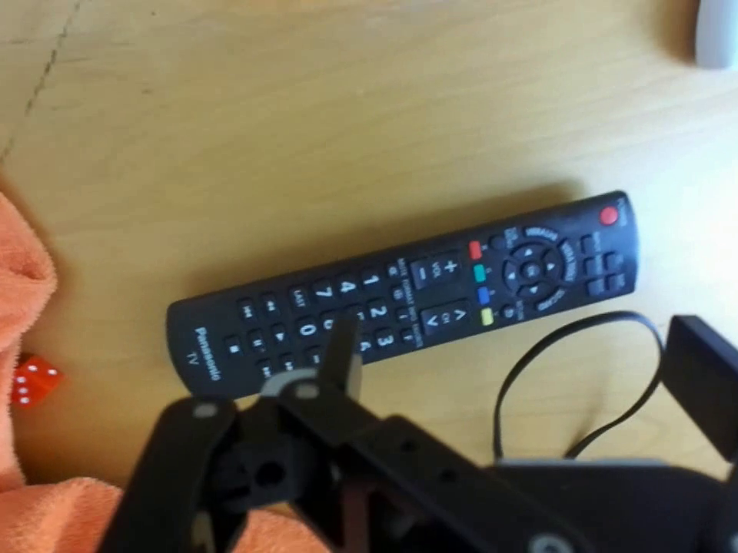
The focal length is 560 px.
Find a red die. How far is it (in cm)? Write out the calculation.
Position in the image: (36, 380)
Endpoints: (16, 367), (44, 396)
Span in the image = sqrt((44 - 16)**2 + (396 - 367)**2) = 40 px
Physical span ~ 1.8 cm
Distance from the camera = focal length * physical span / span in the image = 560 * 1.8 / 40 = 25.2 cm
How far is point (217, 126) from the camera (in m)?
0.243
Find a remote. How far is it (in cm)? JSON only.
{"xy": [438, 266], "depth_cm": 24.2}
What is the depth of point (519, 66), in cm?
25.5
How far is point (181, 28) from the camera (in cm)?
23.2
